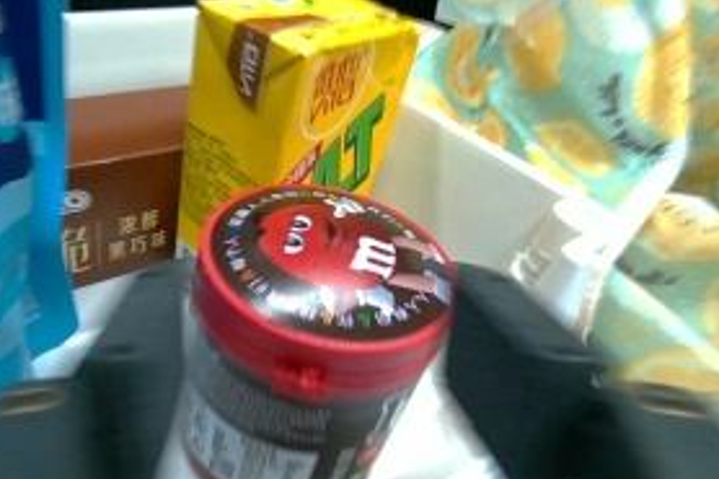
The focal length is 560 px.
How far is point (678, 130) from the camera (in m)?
0.183
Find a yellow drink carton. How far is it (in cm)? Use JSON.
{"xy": [303, 58], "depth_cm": 14.7}
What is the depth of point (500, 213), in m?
0.189
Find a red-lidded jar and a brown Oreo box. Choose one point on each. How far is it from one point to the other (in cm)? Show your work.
Red-lidded jar: pixel (321, 288), depth ≈ 9.4 cm
Brown Oreo box: pixel (120, 205), depth ≈ 20.3 cm
Offset in the image plane ≈ 7.3 cm
Depth offset = 20.3 - 9.4 = 10.9 cm
Straight-line distance = √(offset in the image plane² + depth offset²) = √(7.3² + 10.9²) = 13.1 cm
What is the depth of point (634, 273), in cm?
18.3
